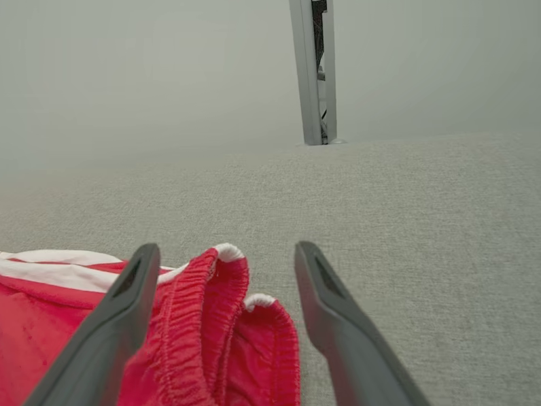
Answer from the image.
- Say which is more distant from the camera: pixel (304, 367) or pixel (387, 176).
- I'd go with pixel (387, 176).
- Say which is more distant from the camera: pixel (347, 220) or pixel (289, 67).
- I'd go with pixel (289, 67).
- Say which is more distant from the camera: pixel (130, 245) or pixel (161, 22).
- I'd go with pixel (161, 22).
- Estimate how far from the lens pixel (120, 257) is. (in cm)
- 26.6 centimetres or so.
